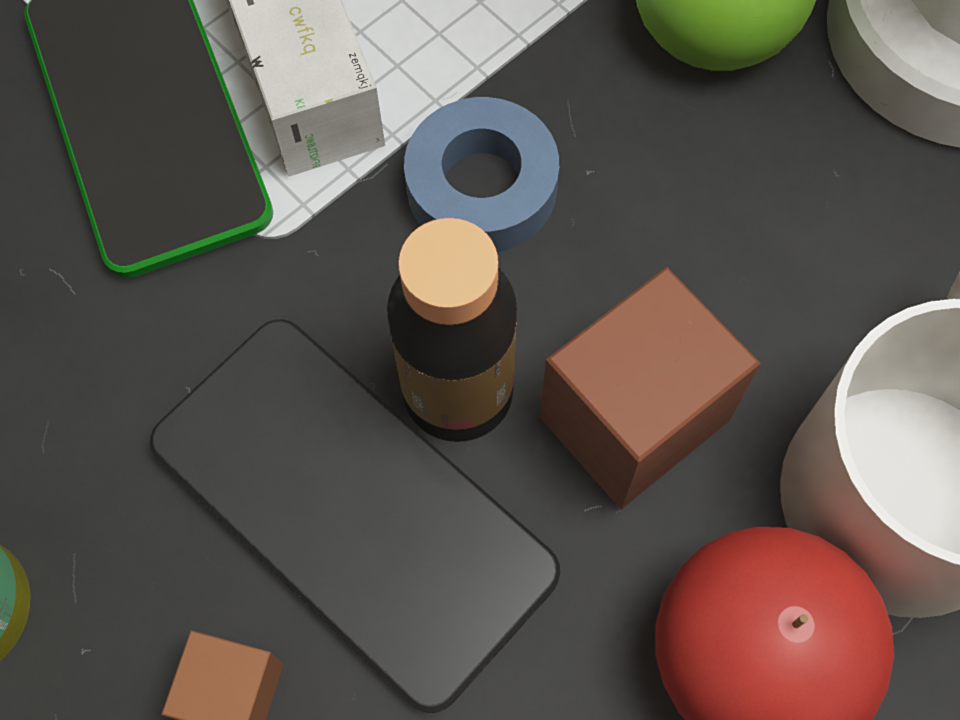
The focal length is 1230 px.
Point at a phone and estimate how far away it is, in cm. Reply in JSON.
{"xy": [357, 513], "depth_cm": 44.9}
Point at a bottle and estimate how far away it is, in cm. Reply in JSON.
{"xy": [453, 331], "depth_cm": 38.5}
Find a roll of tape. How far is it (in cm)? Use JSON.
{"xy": [488, 136], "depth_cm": 50.2}
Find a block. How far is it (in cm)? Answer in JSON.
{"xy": [644, 386], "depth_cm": 41.0}
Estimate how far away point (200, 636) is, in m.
0.41
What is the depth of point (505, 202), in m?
0.48
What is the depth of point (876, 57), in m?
0.49
